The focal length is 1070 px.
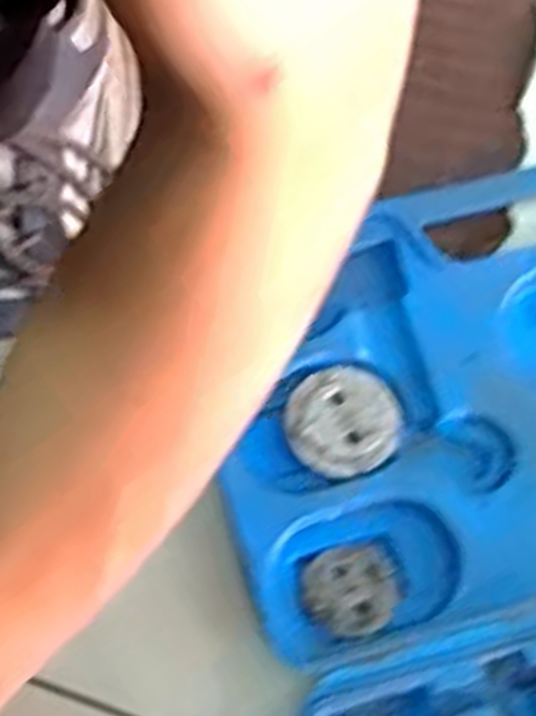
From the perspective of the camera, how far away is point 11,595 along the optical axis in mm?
308

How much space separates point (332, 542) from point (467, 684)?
8.2 cm

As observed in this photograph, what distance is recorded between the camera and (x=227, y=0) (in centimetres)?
21.3

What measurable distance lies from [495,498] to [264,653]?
122 mm

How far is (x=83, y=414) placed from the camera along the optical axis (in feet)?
0.973

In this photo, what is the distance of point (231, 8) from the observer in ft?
0.704

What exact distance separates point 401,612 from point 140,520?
0.186 meters

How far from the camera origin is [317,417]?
18.69 inches

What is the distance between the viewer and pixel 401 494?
1.538 feet

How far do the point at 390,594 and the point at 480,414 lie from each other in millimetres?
91

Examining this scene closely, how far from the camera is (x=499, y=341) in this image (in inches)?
19.49

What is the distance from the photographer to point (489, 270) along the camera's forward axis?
1.660 feet

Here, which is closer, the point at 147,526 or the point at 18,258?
the point at 147,526

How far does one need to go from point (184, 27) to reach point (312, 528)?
284 mm

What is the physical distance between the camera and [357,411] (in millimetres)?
474

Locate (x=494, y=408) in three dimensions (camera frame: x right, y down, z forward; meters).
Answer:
(0.100, 0.023, 0.482)

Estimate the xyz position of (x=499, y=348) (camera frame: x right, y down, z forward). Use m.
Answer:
(0.105, -0.004, 0.493)

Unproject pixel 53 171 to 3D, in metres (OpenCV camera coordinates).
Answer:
(-0.090, -0.077, 0.455)

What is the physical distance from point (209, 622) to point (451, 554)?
0.354 ft
